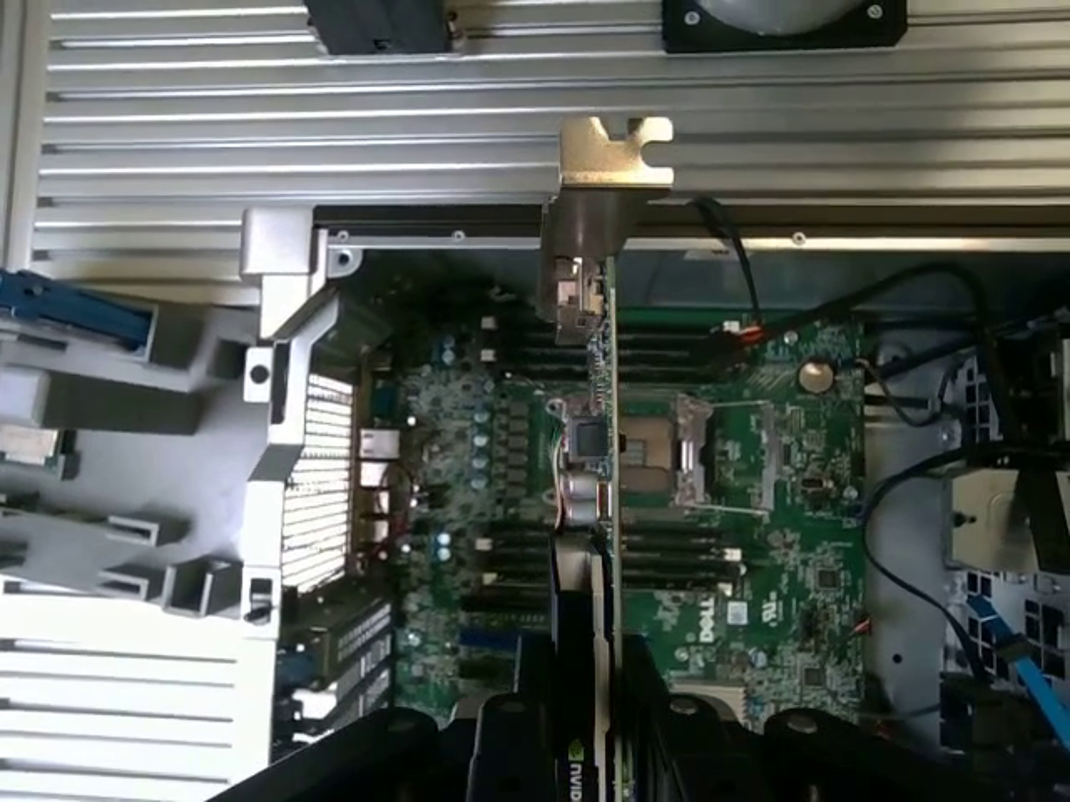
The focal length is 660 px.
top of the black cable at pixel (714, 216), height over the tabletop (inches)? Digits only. 6.9
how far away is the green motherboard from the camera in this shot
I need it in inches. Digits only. 15.6
